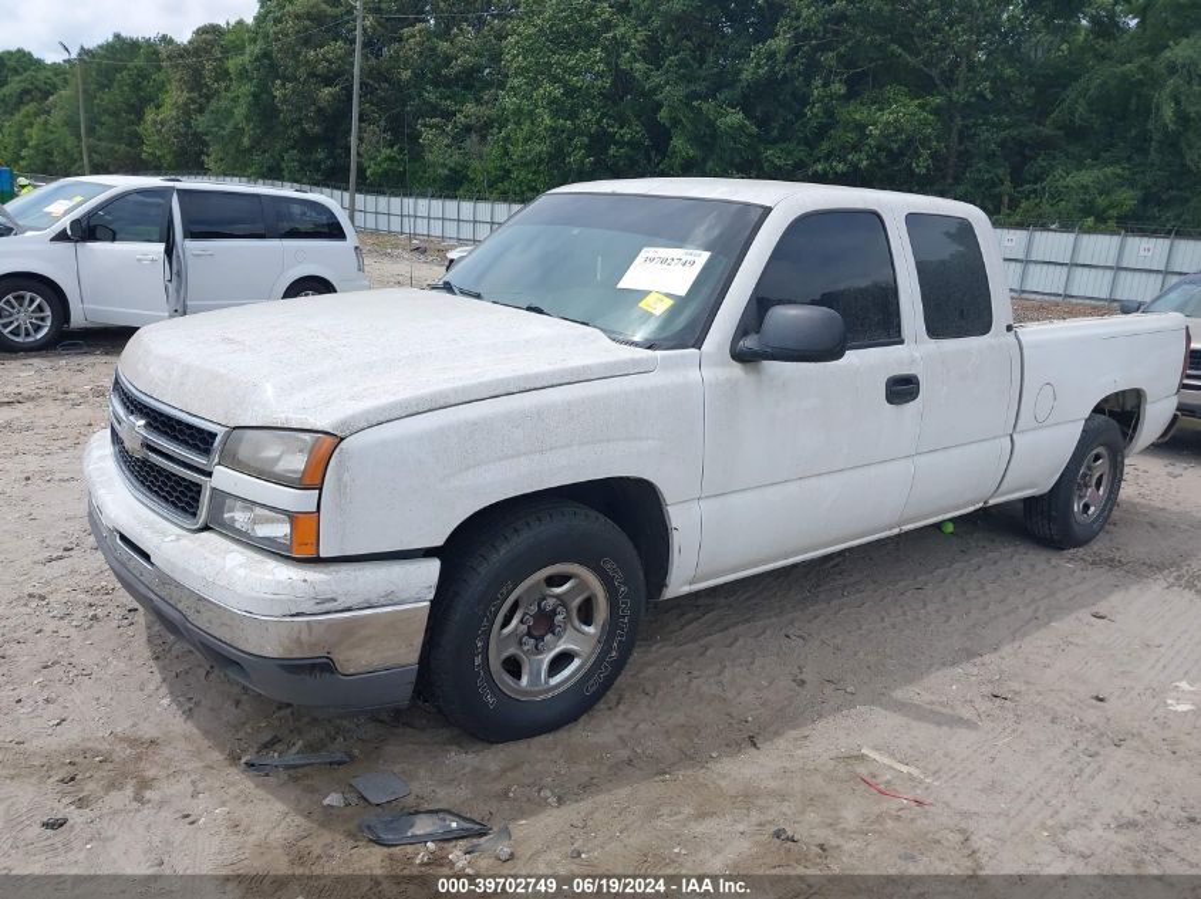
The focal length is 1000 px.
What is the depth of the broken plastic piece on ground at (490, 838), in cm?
307.2
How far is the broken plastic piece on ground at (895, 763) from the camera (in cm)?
368.8
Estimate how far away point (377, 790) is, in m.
3.299
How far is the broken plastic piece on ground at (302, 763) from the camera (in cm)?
341.2
